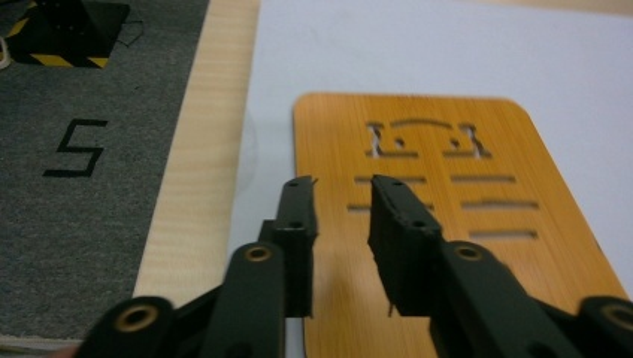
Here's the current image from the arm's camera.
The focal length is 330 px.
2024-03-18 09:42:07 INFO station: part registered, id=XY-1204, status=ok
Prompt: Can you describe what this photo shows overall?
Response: Two black gripper fingers reach over a table where a flat orange-brown board with rounded corners and cut-out slots rests on a white surface. To the left, past the pale edge of the table, there is a dark grey floor with a black marking on it. A black object with yellow and black striped edging stands near the top left corner.

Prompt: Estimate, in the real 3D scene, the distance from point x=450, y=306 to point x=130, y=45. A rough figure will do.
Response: 137 cm

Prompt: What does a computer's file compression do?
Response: It encodes a file's data in a more compact way so that it takes up less storage space.

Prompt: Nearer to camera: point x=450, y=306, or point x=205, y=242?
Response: Point x=450, y=306

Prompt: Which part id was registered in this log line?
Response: The registered part id is XY-1204.

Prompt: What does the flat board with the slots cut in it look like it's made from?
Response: It looks like it's made of wood or bamboo.

